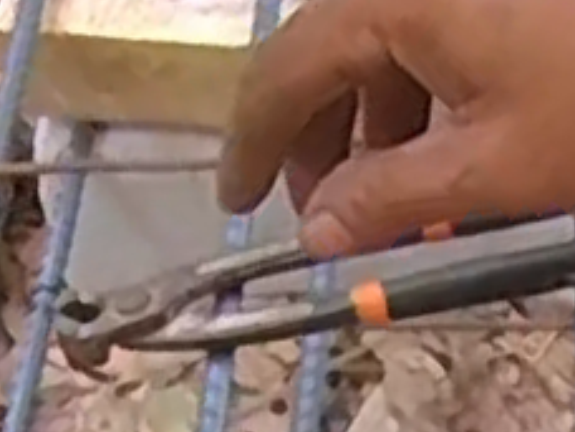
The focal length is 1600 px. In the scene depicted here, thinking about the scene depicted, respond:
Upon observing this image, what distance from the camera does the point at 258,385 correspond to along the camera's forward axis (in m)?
0.714

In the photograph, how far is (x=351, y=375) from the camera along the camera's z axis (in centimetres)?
72.6

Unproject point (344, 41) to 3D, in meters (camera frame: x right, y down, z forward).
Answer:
(0.013, -0.039, 0.366)

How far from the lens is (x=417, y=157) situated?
369mm

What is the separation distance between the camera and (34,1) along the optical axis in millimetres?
667

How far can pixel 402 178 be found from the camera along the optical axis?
14.62 inches

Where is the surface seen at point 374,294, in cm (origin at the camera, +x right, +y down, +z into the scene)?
(2.9, 2.6, 52.7)

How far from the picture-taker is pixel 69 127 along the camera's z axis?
70.8 centimetres

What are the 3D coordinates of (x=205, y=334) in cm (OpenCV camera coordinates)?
(-2.7, 3.9, 52.5)

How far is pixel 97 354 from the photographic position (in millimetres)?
532

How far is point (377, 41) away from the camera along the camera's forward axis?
36.0 centimetres

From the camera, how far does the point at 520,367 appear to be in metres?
0.731
